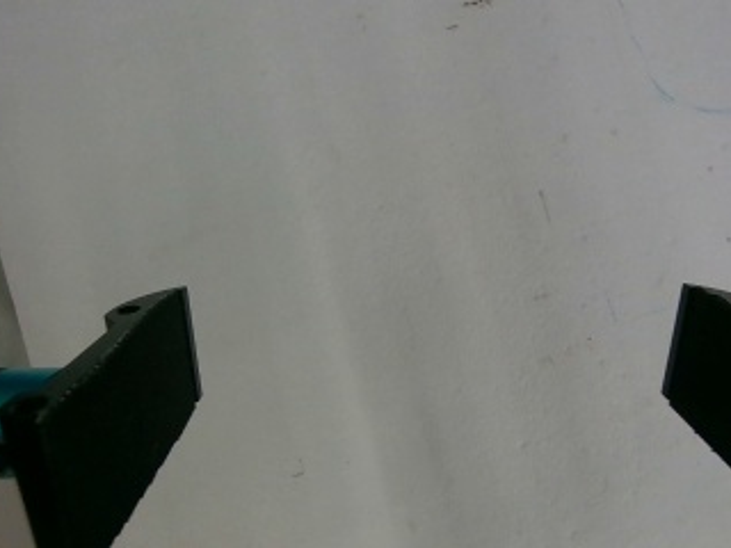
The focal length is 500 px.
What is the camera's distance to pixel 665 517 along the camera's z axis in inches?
8.23

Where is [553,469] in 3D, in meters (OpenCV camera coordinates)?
(0.081, 0.084, 0.211)

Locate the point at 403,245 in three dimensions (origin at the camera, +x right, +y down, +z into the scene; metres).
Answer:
(0.017, -0.013, 0.217)

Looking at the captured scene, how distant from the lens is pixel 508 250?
21.6 centimetres

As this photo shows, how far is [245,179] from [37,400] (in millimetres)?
171

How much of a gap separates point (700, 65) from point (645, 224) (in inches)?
3.02

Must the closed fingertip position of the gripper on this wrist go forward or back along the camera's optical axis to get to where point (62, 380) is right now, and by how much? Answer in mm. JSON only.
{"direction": "back", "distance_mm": 46}

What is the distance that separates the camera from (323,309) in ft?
0.713

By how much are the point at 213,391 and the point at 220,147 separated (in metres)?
0.108

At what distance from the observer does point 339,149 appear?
0.220 meters

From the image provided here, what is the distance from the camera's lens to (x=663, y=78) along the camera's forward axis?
0.217 metres

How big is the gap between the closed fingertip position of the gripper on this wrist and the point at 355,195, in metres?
0.116

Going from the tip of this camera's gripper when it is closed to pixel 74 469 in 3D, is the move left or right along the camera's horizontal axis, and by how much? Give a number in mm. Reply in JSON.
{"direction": "left", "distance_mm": 48}

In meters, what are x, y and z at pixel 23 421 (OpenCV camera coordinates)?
(-0.039, 0.017, 0.057)

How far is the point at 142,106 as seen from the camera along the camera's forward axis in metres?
0.225

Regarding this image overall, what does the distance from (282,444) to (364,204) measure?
0.110 m

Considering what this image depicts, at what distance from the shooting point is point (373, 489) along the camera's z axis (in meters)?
0.213

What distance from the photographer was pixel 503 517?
0.693ft

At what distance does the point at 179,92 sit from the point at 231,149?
0.118 ft

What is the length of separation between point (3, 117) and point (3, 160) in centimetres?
2.0

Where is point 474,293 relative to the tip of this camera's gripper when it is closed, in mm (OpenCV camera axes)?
(36, 2, 103)

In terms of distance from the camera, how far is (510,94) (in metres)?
0.219
